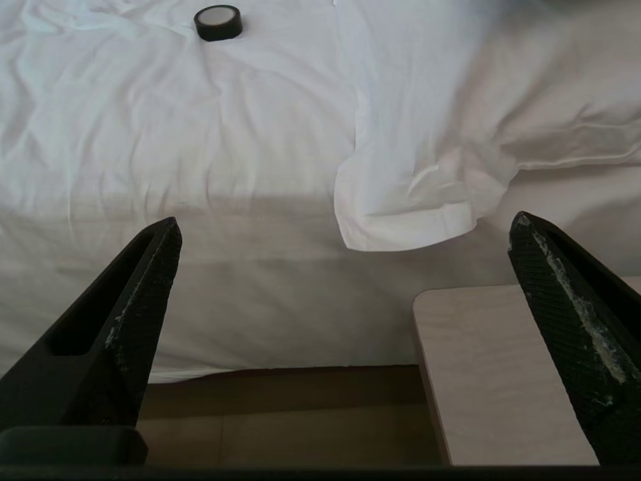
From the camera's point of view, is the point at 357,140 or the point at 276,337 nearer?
the point at 357,140

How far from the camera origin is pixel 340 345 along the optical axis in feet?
1.408

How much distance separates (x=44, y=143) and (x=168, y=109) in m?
0.105

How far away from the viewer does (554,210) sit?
12.77 inches

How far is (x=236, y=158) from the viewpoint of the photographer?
33.3 centimetres

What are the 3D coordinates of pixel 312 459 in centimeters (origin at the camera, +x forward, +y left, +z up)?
(70.0, 1.4, -36.1)

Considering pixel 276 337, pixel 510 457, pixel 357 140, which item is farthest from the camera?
pixel 276 337

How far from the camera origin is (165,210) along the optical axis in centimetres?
32.8

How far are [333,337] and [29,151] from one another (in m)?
0.311

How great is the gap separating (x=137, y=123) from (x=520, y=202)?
0.314 m

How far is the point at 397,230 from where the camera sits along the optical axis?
26.4 cm

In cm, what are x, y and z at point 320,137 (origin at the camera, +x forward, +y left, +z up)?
(34.1, 0.1, 8.1)

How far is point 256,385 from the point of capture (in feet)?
2.526

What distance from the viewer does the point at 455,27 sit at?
0.913ft

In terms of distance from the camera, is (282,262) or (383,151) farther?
(282,262)

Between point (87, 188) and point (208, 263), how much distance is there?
110 millimetres

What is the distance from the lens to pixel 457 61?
268 mm

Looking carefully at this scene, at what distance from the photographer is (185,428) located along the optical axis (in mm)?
722

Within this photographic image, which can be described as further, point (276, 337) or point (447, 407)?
point (276, 337)

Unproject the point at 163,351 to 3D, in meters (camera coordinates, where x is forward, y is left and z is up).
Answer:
(0.421, 0.156, -0.110)

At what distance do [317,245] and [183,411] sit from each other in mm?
547

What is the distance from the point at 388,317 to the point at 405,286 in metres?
0.042

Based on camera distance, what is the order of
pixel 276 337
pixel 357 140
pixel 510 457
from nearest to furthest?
pixel 510 457 → pixel 357 140 → pixel 276 337
